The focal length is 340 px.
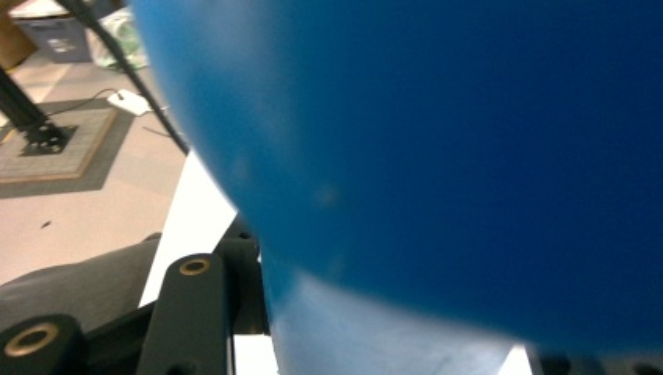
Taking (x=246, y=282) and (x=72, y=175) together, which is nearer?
(x=246, y=282)

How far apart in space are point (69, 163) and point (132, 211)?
45.5 cm

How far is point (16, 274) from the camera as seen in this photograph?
1152 millimetres

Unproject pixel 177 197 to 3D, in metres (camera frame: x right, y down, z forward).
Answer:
(-0.161, 0.011, 0.356)

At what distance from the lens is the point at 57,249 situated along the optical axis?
120.8 centimetres

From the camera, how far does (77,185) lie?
55.32 inches

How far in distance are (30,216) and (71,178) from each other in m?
0.202

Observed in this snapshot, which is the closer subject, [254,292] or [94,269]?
[254,292]

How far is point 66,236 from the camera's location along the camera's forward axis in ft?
4.064

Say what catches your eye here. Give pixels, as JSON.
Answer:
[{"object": "bottle", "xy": [438, 157]}]

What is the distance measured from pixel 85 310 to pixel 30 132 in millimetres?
1567

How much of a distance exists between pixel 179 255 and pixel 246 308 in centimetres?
25.2

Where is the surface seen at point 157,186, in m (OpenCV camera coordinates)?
(-0.705, -0.001, 1.373)

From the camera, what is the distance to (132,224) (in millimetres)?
1256

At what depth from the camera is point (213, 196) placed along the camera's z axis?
1.160ft

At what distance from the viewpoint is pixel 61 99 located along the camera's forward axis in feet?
5.941

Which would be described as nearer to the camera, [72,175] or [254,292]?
[254,292]

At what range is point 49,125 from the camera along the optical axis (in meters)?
1.500
